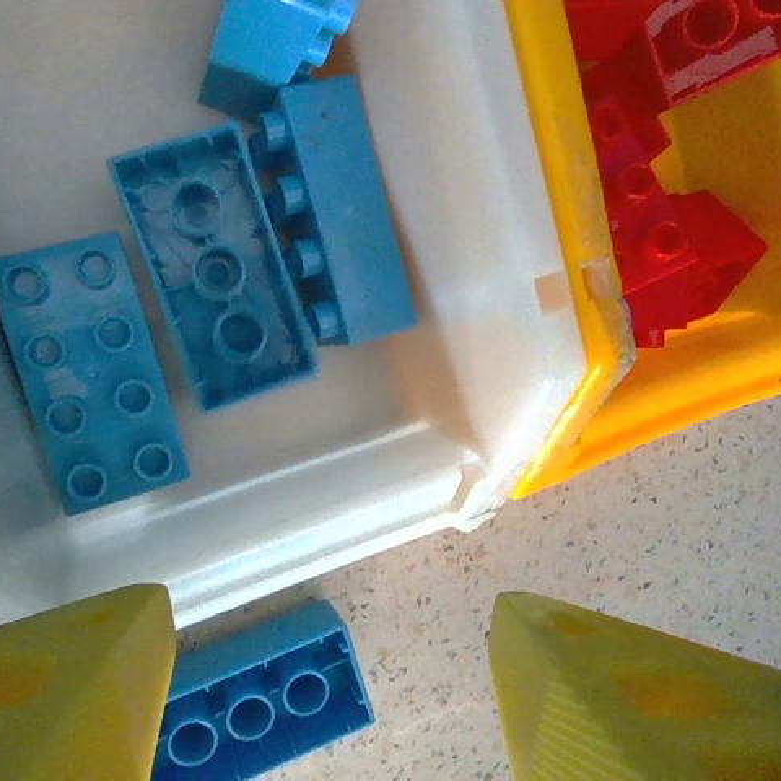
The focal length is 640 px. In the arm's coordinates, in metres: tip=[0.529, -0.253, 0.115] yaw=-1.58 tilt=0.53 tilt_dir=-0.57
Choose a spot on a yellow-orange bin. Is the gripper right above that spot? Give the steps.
Yellow-orange bin: at (558, 212)
Where the gripper would land: (264, 535)
Gap right in the picture ≈ 0.048 m
Gap up in the picture ≈ 0.067 m
Picture right, in the arm's axes = (cos(yaw), sin(yaw)) = (cos(-1.58), sin(-1.58)) = (-0.009, -1.000)
Picture up, in the arm's axes = (-sin(yaw), cos(yaw)) = (1.000, -0.009)
Move = gap right * picture right + gap up * picture up = 0.048 * (-0.009, -1.000) + 0.067 * (1.000, -0.009) = (0.067, -0.049) m
New position = tip + move = (0.529, -0.253) + (0.067, -0.049) = (0.596, -0.302) m
Length of the move = sqrt(0.067^2 + (-0.049)^2) = 0.083 m
Lined up (within 0.02 m)? 0.083 >= 0.02, so no
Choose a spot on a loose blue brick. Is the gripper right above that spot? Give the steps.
Loose blue brick: at (266, 700)
Where the gripper would land: (264, 535)
Gap right in the picture ≈ 0.004 m
Gap up in the picture ≈ -0.051 m
Picture right, in the arm's axes = (cos(yaw), sin(yaw)) = (cos(-1.58), sin(-1.58)) = (-0.009, -1.000)
Picture up, in the arm's axes = (-sin(yaw), cos(yaw)) = (1.000, -0.009)
Move = gap right * picture right + gap up * picture up = 0.004 * (-0.009, -1.000) + (-0.051) * (1.000, -0.009) = (-0.051, -0.004) m
New position = tip + move = (0.529, -0.253) + (-0.051, -0.004) = (0.478, -0.257) m
Length of the move = sqrt((-0.051)^2 + (-0.004)^2) = 0.051 m
Lined up (within 0.02 m)? 0.051 >= 0.02, so no
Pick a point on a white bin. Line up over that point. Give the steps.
White bin: at (453, 472)
Where the gripper would land: (264, 535)
Gap right in the picture ≈ 0.046 m
Gap up in the picture ≈ 0.012 m
Picture right, in the arm's axes = (cos(yaw), sin(yaw)) = (cos(-1.58), sin(-1.58)) = (-0.009, -1.000)
Picture up, in the arm's axes = (-sin(yaw), cos(yaw)) = (1.000, -0.009)
Move = gap right * picture right + gap up * picture up = 0.046 * (-0.009, -1.000) + 0.012 * (1.000, -0.009) = (0.012, -0.046) m
New position = tip + move = (0.529, -0.253) + (0.012, -0.046) = (0.541, -0.299) m
Length of the move = sqrt(0.012^2 + (-0.046)^2) = 0.048 m
Lined up to begin with (within 0.02 m)? 0.048 >= 0.02, so no
